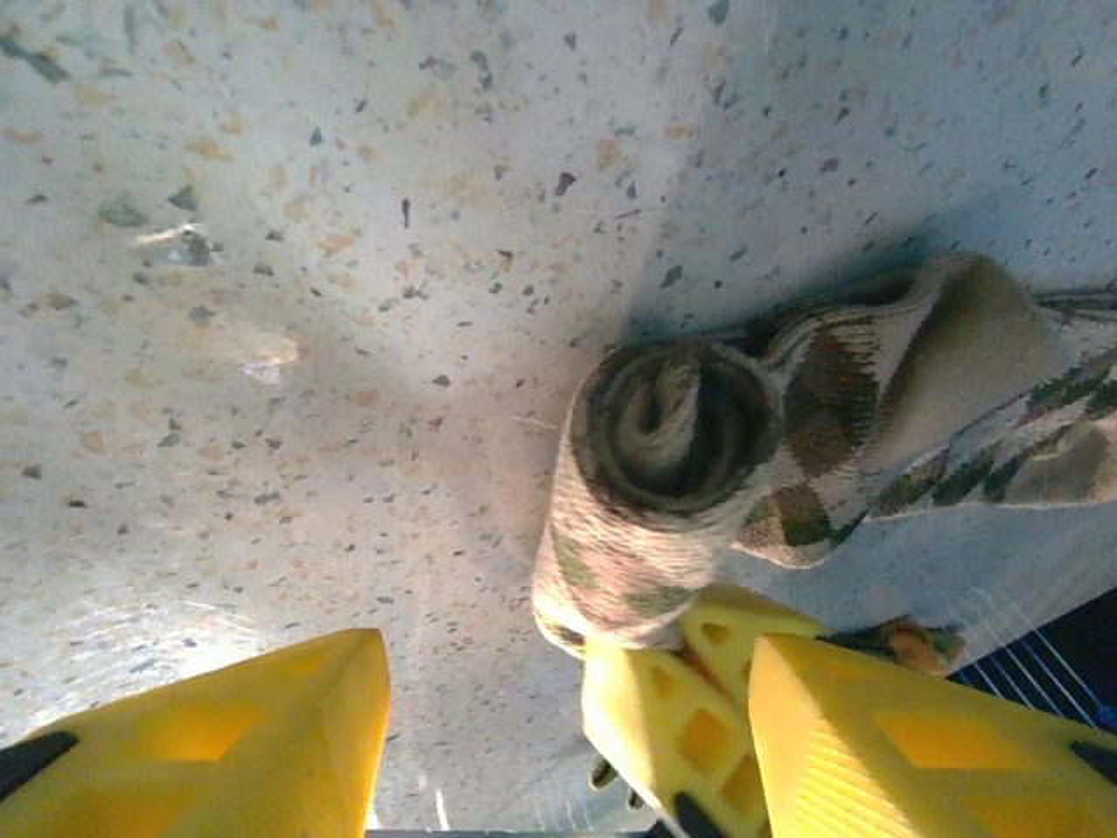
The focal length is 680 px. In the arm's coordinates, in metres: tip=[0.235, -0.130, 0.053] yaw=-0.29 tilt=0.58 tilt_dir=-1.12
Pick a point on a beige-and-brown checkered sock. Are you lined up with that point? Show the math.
Beige-and-brown checkered sock: pixel (674, 456)
Where the gripper would land: (468, 438)
Error right in the image ≈ 0.025 m
Error up in the image ≈ 0.012 m (measured in the arm's xy plane; from this camera angle, the point appears below the landing spot)
Image right, in the arm's axes = (cos(yaw), sin(yaw)) = (cos(-0.29), sin(-0.29)) = (0.958, -0.286)
Image up, in the arm's axes = (-sin(yaw), cos(yaw)) = (0.286, 0.958)
Move = error right × image right + error up × image up = 0.025 × (0.958, -0.286) + 0.012 × (0.286, 0.958) = (0.027, 0.004) m
Goal = tip + move = (0.235, -0.130) + (0.027, 0.004) = (0.262, -0.126) m
Distance to move = √(0.027² + 0.004²) = 0.027 m
Lined up (within 0.02 m)? 0.027 ≥ 0.02, so no
